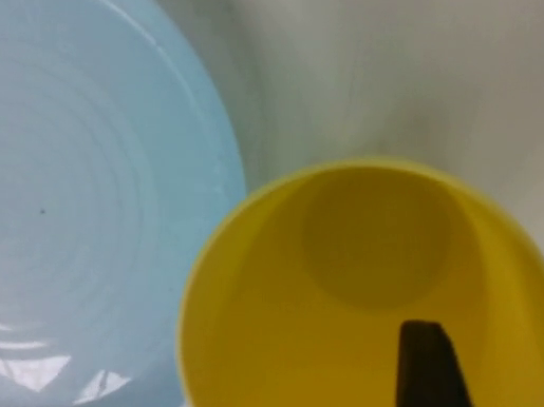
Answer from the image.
<question>Of the point at x=434, y=275 and the point at x=127, y=390, which lies nearer to the camera?</question>
<answer>The point at x=434, y=275</answer>
<question>Of the point at x=485, y=190 and the point at x=19, y=405, which lies nearer to the camera?</question>
<answer>The point at x=485, y=190</answer>
<question>Of the point at x=45, y=381 and the point at x=340, y=285, which lies nearer to the camera?</question>
<answer>The point at x=340, y=285</answer>
<question>How far would I have to move to get from the point at x=485, y=190 to the point at x=340, y=285 in a straight line?</question>
<answer>2.4 inches</answer>
<question>what is distance of the point at x=64, y=212 to the camera</question>
<answer>9.7 inches</answer>
